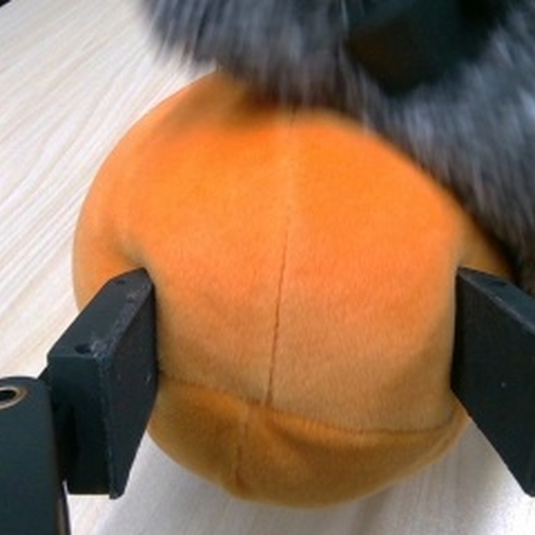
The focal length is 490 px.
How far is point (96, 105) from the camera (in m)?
0.347
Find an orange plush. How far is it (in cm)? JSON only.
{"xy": [302, 241], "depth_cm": 7.7}
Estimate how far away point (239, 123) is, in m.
0.083
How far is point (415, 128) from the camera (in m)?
0.082
